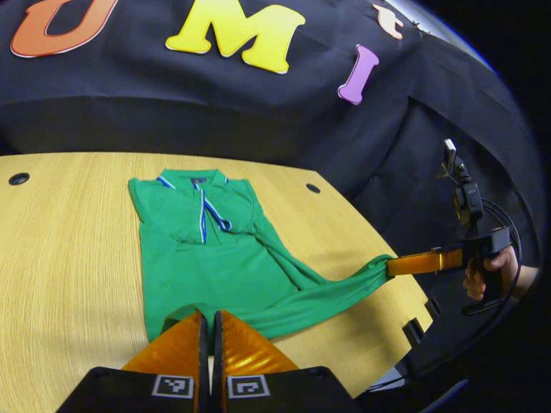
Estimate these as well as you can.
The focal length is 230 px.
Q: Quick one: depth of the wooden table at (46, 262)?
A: Roughly 7.0 inches.
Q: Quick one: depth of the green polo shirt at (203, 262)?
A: Roughly 11.9 inches.
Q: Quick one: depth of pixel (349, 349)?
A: Roughly 11.0 inches.
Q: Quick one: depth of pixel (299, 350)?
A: Roughly 9.8 inches.
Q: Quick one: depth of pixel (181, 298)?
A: Roughly 9.5 inches.
